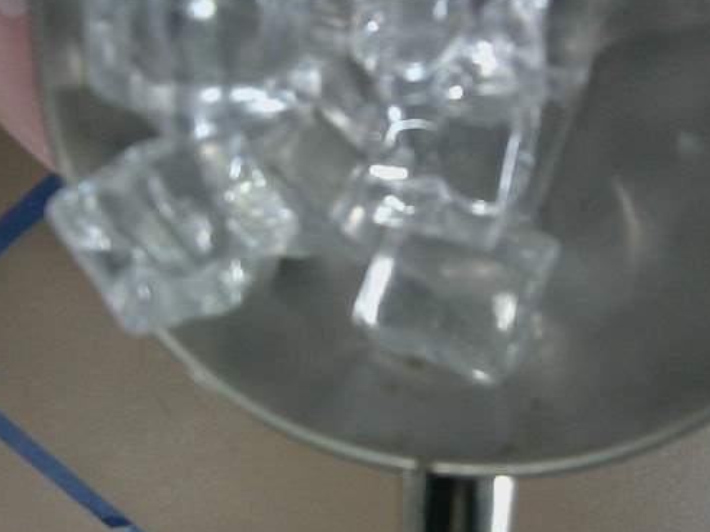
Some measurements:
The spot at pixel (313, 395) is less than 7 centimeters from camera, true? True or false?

False.

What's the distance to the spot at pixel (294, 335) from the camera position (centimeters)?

11.6 centimeters.

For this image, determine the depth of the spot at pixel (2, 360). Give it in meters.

0.276 meters.

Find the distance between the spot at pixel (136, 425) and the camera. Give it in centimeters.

28.8 centimeters.

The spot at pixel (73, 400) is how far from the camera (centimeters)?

28.4 centimeters.

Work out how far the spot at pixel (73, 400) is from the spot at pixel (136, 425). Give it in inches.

1.1 inches.

